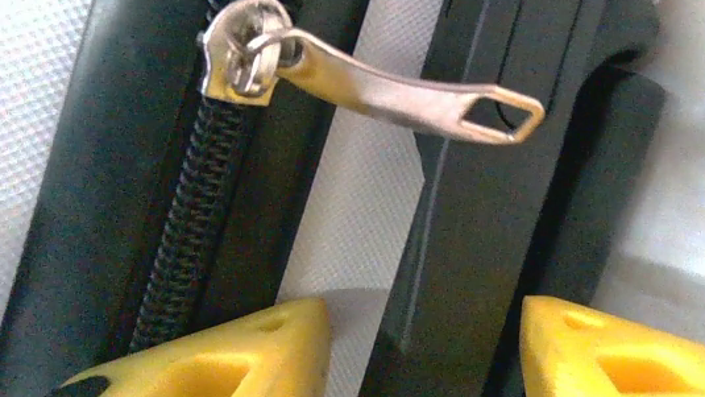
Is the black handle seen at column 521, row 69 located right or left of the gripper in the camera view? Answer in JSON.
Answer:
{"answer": "right"}
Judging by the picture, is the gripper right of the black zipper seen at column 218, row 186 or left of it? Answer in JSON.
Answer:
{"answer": "right"}
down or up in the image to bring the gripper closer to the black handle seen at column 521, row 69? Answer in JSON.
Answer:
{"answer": "up"}
